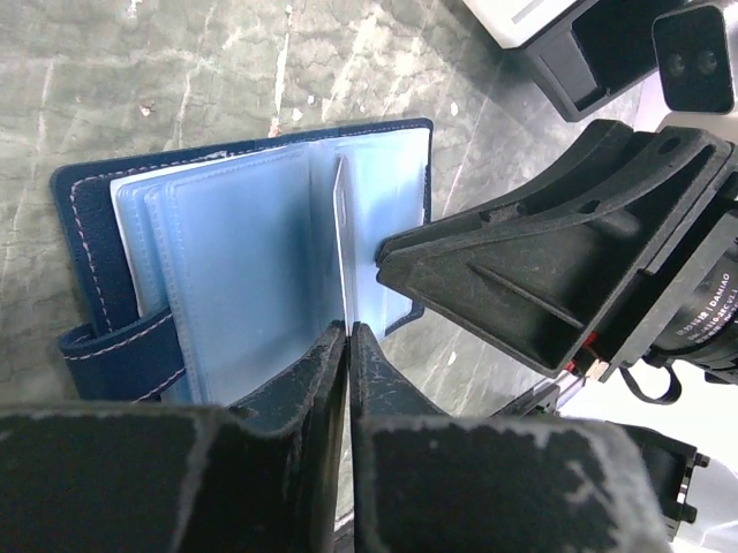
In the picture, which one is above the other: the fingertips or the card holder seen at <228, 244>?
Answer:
the card holder seen at <228, 244>
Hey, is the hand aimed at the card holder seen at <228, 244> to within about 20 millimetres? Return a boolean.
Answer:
false
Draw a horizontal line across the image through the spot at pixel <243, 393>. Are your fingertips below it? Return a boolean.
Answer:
false
